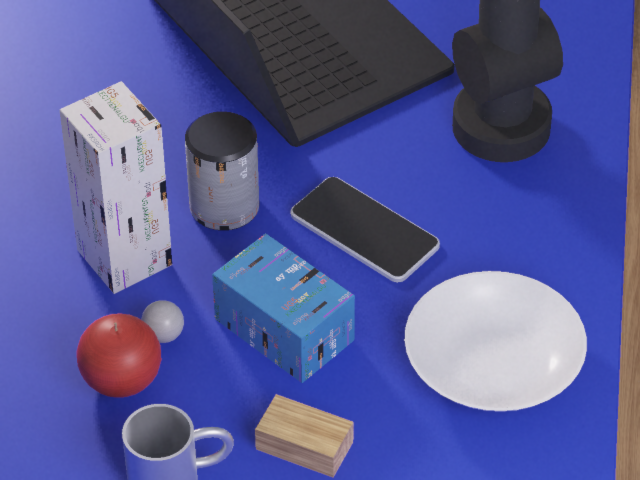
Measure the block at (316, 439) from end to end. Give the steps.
Physical span ≈ 8.7 cm
Opposite edges: (261, 420), (347, 451)
Span in pixels = √((347 − 261)² + (451 − 420)²) = 91 px
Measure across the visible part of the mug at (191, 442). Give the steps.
Physical span ≈ 10.6 cm
Opposite edges: (123, 442), (233, 442)
Span in pixels = 233 − 123 = 110 px
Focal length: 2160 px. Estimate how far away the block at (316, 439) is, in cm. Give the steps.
Distance = focal length × physical span / span in pixels = 2160 × 8.7 / 91 = 206.5 cm
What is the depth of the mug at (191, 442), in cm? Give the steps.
Distance = focal length × physical span / span in pixels = 2160 × 10.6 / 110 = 208.1 cm
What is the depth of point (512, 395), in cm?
211.8
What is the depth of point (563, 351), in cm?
214.1
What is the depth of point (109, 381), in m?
2.077
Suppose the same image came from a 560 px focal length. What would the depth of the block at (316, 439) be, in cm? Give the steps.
Distance = focal length × physical span / span in pixels = 560 × 8.7 / 91 = 53.5 cm
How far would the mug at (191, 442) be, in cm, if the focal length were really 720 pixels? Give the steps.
Distance = focal length × physical span / span in pixels = 720 × 10.6 / 110 = 69.4 cm
